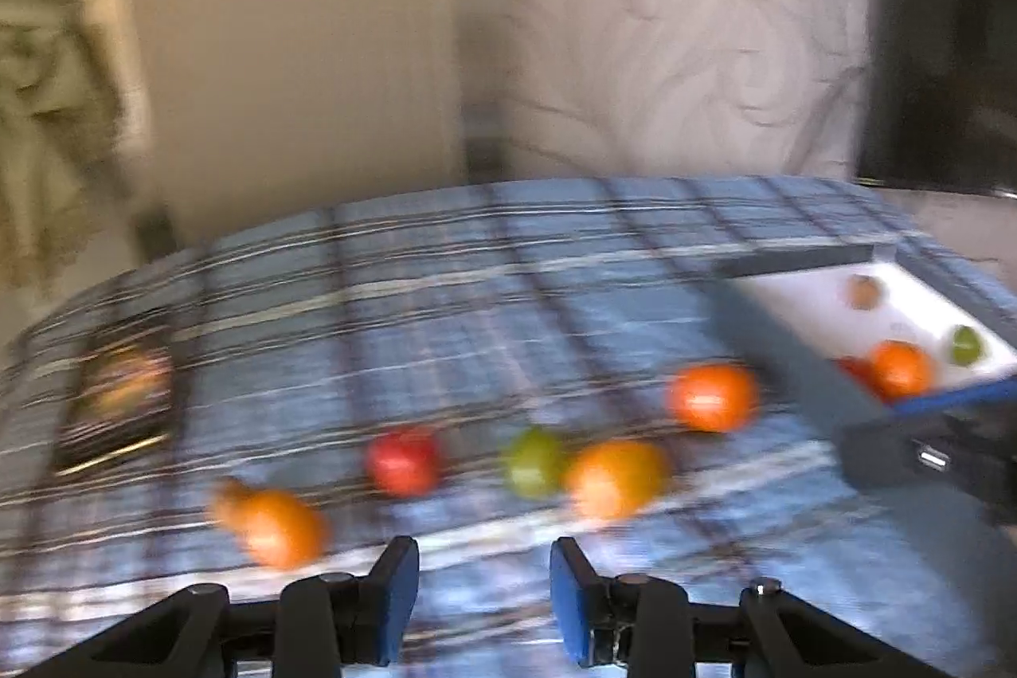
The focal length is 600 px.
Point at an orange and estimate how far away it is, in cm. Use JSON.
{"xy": [714, 396], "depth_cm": 25.4}
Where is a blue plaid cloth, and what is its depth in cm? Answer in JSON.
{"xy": [479, 313], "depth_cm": 36.7}
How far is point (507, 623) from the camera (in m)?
0.205
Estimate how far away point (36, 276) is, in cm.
39.9
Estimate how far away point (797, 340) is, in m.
0.258
